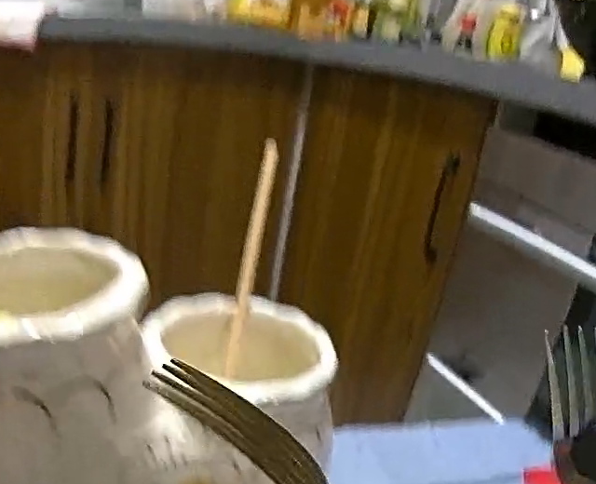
### Is distance camera to the cream two-cup ceramic holder at (94, 441) smaller than 0.1 m? Answer yes or no.
no

### Find the depth of the gold fork at (258, 426).
0.110 m

### The gold fork at (258, 426) to the cream two-cup ceramic holder at (94, 441), how far?
0.085 m

### Which object lies further away from the lens, the surface at (525, 464) or the surface at (592, 264)?
the surface at (592, 264)

### Camera-to-surface at (329, 321) range?
1.035 m

